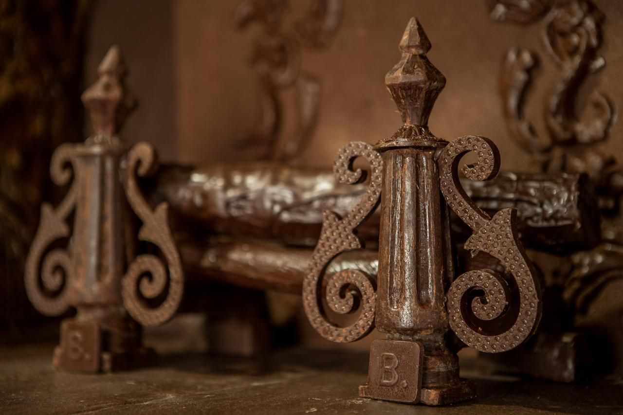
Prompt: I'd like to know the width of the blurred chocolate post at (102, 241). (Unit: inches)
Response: ~6.6 inches.

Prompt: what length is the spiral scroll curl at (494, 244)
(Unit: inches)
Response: ~8.2 inches.

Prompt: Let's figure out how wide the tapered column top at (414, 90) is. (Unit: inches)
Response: ~2.1 inches.

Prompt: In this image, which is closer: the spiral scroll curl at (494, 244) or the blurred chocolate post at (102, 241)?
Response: The spiral scroll curl.

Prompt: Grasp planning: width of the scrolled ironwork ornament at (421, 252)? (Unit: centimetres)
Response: ~20.5 centimetres.

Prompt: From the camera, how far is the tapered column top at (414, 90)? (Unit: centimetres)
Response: ~112.7 centimetres.

